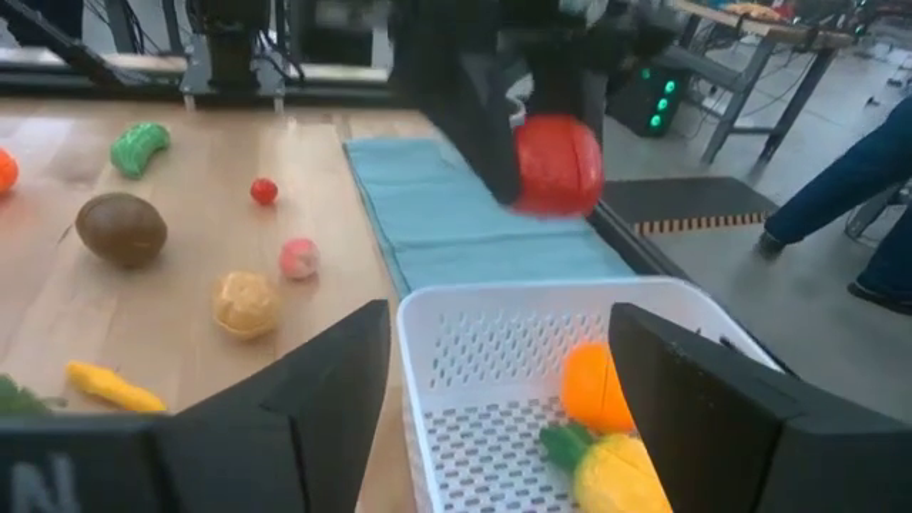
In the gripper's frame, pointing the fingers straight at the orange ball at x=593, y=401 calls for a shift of 7cm right and 12cm down.
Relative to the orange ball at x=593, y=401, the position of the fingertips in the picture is higher.
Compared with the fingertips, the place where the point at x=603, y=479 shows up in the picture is lower.
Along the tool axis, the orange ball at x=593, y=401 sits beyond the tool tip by 13cm.
